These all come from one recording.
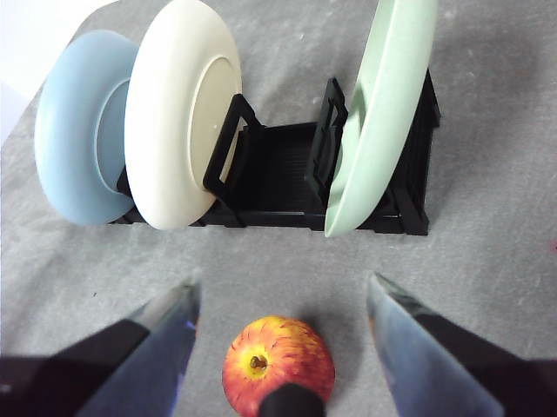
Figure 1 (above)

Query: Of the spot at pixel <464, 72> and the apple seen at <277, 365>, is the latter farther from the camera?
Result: No
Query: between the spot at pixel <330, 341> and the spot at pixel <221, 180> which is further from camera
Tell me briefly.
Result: The more distant is the spot at pixel <221, 180>.
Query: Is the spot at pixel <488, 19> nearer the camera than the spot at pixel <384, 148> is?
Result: No
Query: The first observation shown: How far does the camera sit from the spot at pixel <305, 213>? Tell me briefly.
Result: Around 0.343 m.
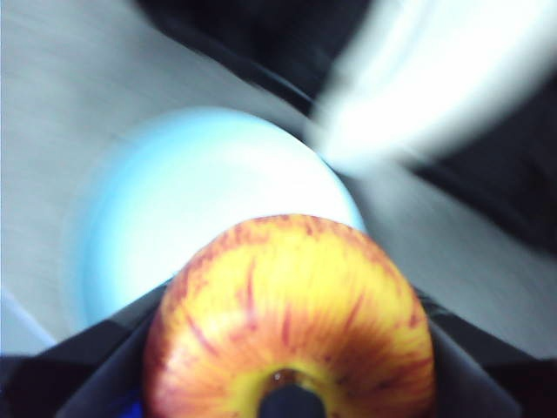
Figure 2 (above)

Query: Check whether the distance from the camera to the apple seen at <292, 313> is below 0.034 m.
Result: No
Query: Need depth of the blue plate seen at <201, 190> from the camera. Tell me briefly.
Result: About 0.289 m.
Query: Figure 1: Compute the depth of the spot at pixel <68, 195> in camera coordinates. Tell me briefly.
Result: The depth is 0.356 m.
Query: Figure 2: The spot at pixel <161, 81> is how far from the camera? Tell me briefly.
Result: Depth: 0.311 m.
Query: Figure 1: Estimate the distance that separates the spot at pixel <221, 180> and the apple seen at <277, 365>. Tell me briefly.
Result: Roughly 0.194 m in a straight line.
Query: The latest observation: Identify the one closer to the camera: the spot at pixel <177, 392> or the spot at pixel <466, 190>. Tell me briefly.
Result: Looks like the spot at pixel <177, 392>.
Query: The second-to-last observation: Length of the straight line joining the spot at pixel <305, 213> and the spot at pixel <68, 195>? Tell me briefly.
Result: It comes to 0.214 m.
